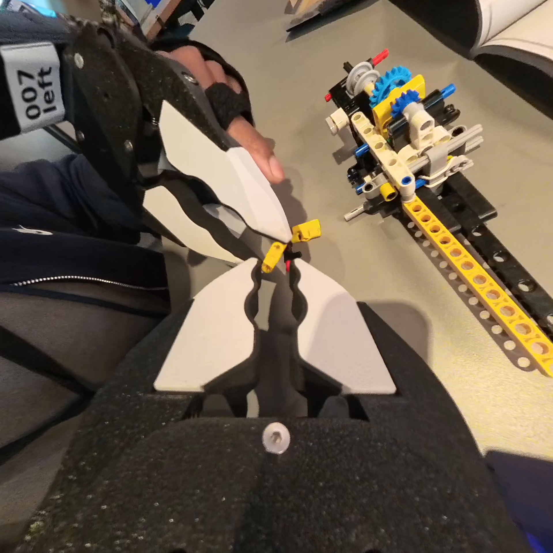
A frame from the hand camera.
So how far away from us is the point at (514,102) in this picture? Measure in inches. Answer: 5.5 in, roughly.
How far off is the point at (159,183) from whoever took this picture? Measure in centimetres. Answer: 14.1 cm from the camera.
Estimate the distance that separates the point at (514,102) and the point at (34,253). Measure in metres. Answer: About 0.392 m.
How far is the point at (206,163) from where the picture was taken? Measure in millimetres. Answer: Maybe 121 mm.
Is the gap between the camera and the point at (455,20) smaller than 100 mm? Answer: no
